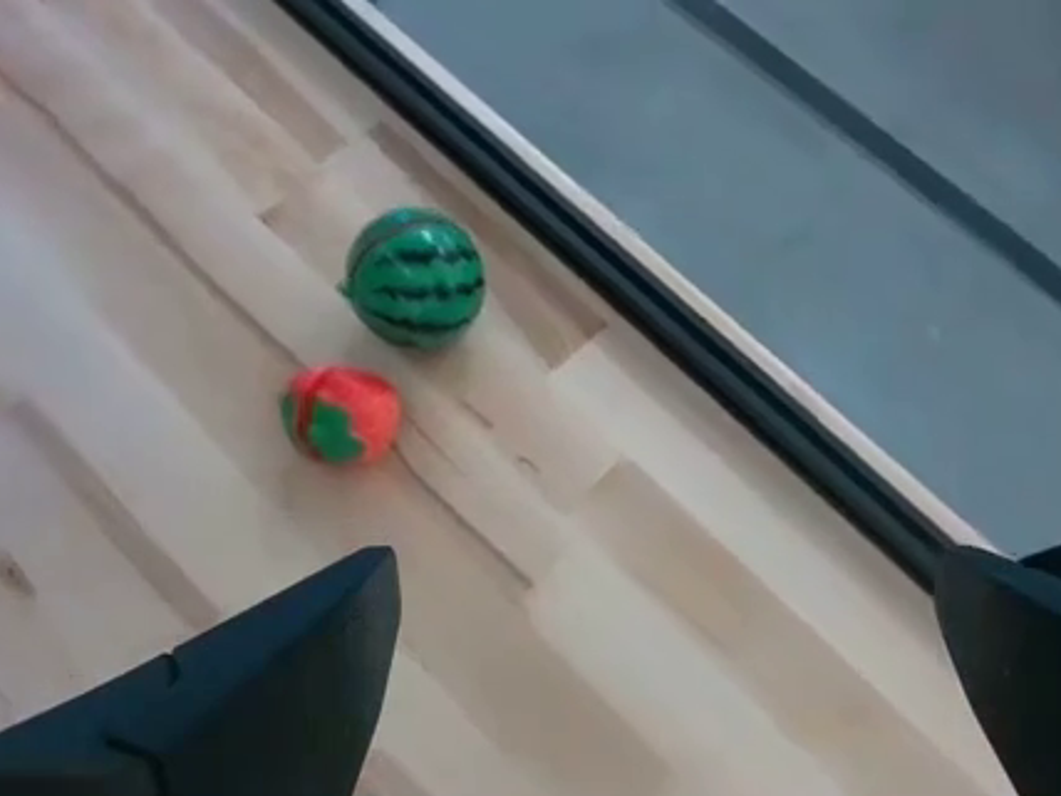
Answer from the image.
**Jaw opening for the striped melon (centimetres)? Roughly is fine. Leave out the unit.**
6

